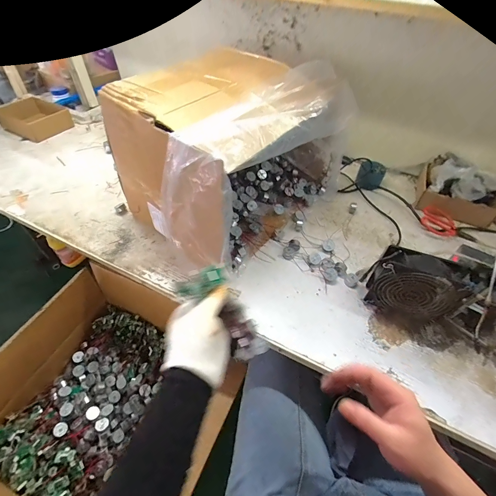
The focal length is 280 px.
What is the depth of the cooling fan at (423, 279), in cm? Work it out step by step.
Endpoints: (370, 267), (475, 298)
True size ≈ 18.4 cm
Apparent size = sqrt((475 - 370)^2 + (298 - 267)^2) = 109 px
Depth = focal length * true size / apparent size = 280 * 18.4 / 109 = 47.3 cm
